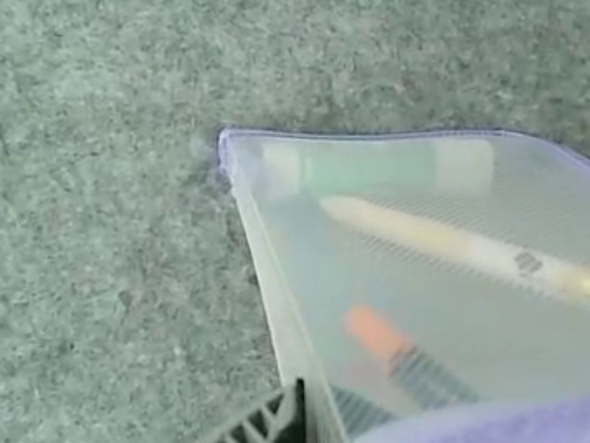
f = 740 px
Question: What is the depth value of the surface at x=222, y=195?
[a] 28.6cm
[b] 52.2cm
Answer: a

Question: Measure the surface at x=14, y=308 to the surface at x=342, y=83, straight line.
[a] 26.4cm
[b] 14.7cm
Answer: b

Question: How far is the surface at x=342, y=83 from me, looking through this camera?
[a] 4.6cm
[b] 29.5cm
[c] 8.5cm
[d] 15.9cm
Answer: b

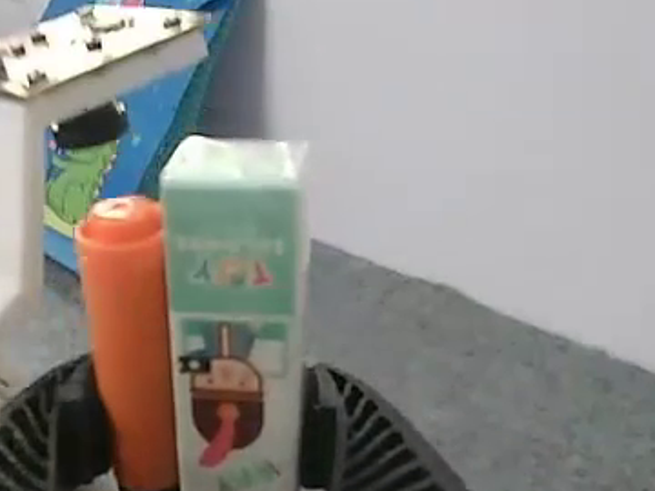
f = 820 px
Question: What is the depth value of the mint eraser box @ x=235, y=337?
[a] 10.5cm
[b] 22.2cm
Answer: a

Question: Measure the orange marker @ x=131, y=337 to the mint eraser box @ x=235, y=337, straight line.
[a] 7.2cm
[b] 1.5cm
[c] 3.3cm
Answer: b

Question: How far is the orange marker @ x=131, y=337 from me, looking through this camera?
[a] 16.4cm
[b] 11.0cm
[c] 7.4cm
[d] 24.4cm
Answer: b

